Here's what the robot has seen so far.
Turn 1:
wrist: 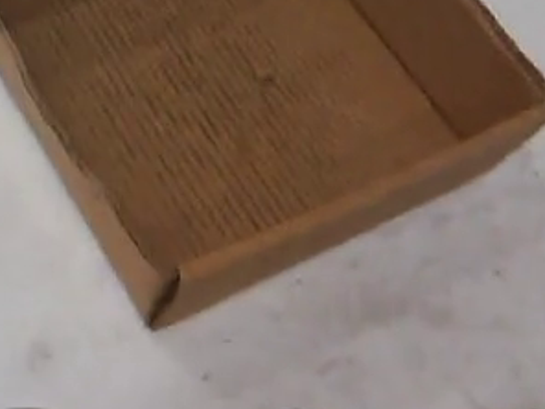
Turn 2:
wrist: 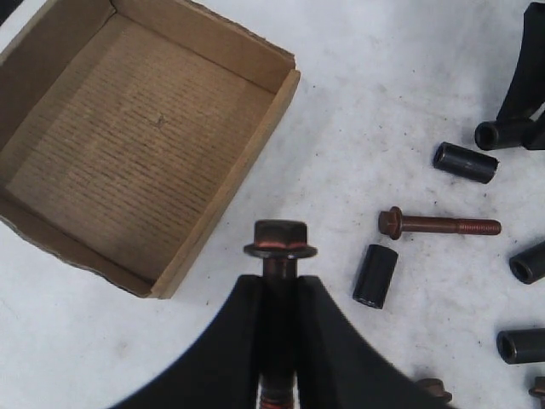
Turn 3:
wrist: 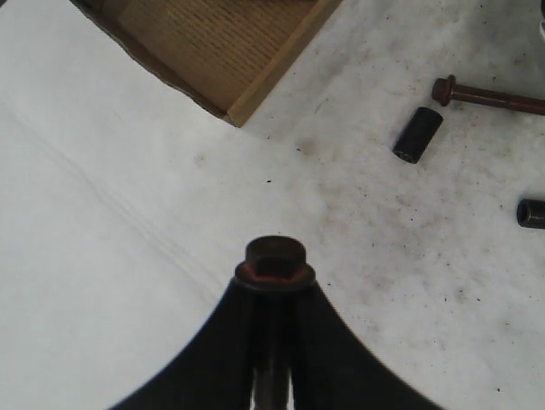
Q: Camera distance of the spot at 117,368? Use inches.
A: 12.5 in
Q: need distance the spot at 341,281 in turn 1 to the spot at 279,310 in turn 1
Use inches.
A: 1.0 in
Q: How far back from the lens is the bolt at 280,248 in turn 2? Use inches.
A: 4.2 in
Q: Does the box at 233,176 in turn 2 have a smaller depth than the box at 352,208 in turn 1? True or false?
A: true
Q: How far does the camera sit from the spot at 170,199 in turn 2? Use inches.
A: 10.3 in
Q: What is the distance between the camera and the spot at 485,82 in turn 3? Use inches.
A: 11.5 in
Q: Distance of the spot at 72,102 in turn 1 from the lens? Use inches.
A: 12.3 in
